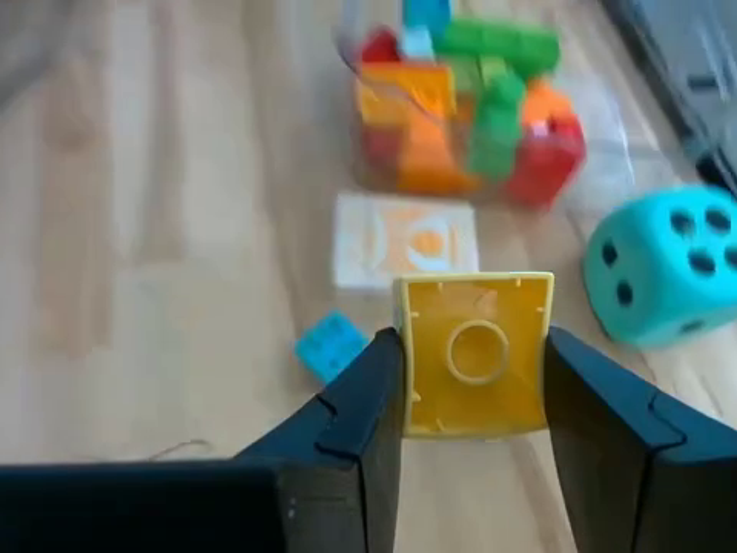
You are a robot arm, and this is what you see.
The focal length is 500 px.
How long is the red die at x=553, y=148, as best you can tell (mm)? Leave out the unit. 65
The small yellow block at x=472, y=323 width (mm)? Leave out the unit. 26
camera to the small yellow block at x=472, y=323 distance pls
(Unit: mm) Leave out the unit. 95
